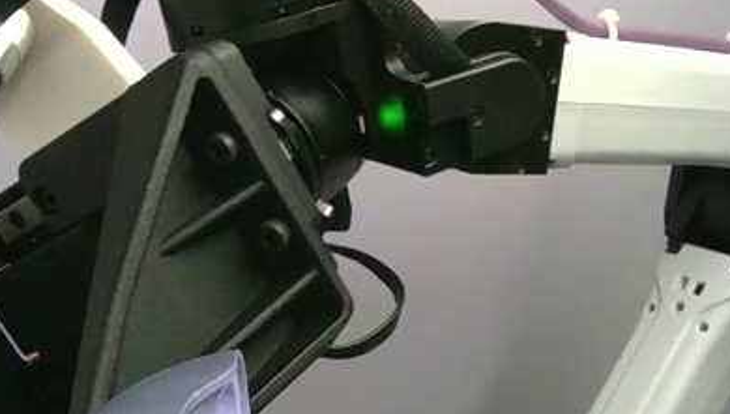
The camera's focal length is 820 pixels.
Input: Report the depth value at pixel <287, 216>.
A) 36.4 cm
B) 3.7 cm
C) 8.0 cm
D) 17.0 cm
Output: D)
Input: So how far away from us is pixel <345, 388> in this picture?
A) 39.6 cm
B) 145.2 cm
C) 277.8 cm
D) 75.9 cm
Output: D)
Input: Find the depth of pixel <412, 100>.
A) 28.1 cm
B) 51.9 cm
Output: A)
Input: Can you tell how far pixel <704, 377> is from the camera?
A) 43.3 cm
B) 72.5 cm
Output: A)
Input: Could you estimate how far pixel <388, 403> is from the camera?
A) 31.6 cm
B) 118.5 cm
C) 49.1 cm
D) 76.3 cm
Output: D)
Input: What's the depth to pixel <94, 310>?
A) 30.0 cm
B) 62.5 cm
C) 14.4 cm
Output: C)
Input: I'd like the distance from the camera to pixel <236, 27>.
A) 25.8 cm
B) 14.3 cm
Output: A)
